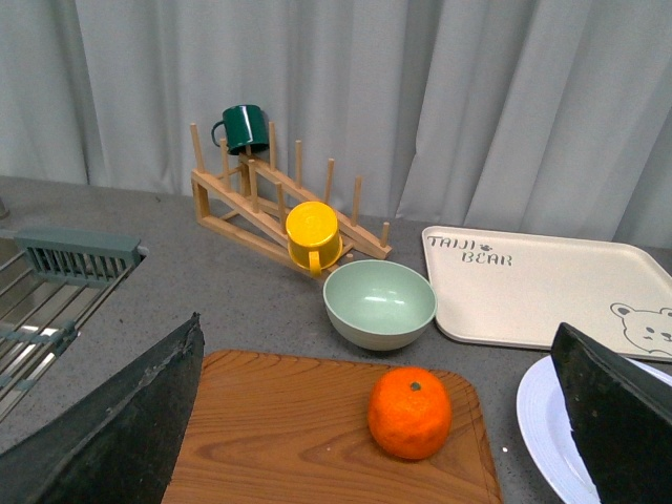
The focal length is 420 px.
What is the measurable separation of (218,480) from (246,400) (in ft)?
0.266

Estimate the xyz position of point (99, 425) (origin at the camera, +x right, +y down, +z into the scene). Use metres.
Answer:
(-0.037, 0.026, 0.065)

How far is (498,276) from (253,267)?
14.67 inches

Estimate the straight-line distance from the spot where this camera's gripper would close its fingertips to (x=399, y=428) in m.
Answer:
0.273

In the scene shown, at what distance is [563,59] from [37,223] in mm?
865

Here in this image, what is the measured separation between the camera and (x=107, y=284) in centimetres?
63.2

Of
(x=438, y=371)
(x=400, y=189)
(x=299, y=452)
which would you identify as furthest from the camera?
(x=400, y=189)

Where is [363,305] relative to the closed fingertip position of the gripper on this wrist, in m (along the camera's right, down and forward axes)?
(0.027, 0.042, 0.444)

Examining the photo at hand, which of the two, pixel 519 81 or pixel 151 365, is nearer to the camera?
pixel 151 365

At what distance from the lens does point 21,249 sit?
2.117 ft

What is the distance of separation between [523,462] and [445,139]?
48.4 centimetres

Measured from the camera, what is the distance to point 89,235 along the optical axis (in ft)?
2.106

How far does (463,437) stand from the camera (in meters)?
0.399

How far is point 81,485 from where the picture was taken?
6.0 cm

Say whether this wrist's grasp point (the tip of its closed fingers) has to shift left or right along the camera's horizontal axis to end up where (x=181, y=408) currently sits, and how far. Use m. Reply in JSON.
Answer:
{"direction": "left", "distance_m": 0.043}

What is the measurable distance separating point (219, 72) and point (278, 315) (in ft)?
1.352

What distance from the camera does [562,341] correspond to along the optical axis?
0.310ft

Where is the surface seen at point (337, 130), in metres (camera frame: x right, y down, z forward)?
(0.004, -0.214, 0.702)

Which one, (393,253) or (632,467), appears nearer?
(632,467)

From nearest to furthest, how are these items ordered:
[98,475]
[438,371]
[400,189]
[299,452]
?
[98,475], [299,452], [438,371], [400,189]

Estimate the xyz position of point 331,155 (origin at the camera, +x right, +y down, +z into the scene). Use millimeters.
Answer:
(-7, -177, 726)

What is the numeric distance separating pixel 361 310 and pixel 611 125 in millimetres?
492

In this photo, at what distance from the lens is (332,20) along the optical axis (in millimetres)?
613

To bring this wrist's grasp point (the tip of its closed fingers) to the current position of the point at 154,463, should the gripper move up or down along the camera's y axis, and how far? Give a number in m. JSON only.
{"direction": "down", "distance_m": 0.020}

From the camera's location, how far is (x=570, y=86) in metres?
0.626

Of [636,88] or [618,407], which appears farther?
[636,88]

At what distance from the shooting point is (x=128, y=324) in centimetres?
50.9
